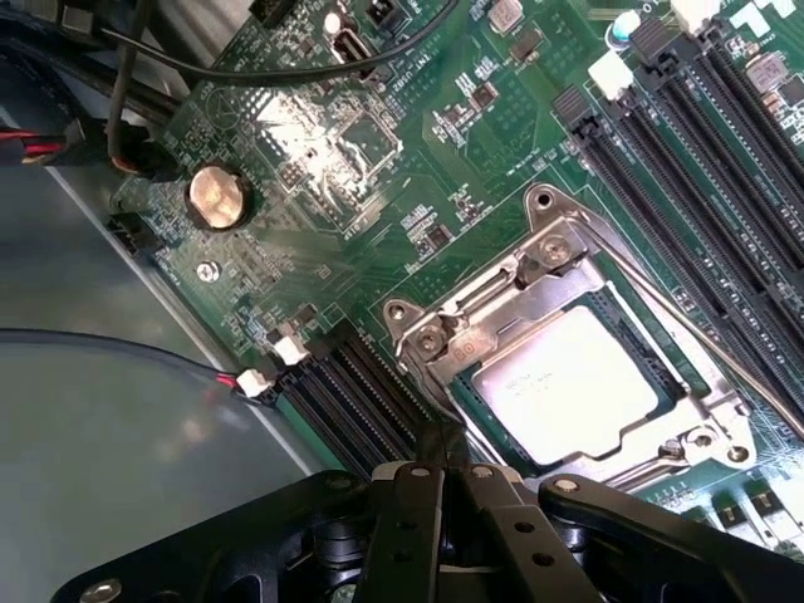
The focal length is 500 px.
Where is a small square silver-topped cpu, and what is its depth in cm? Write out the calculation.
Pixel: (565, 390)
Edge pixels: (526, 339), (612, 450)
Apparent size = √((612 − 526)² + (450 − 339)²) = 140 px
Real size ≈ 4.4 cm
Depth = focal length × real size ÷ apparent size = 500 × 4.4 ÷ 140 = 15.7 cm
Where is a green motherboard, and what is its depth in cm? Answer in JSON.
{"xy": [392, 175], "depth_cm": 15.0}
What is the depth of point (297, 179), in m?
0.159
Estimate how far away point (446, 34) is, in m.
0.135
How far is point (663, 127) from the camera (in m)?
0.125
